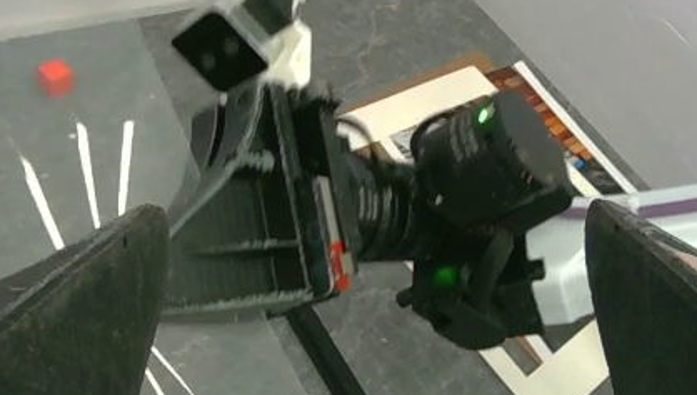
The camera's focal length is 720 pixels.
* **the surface at (427, 40) to the surface at (320, 30) dist:** 15.7 centimetres.
* **true distance the surface at (257, 242) to the surface at (507, 367):** 48.3 centimetres.
* **real distance the small red cube at pixel (54, 75) to the surface at (52, 295):** 70.6 centimetres.
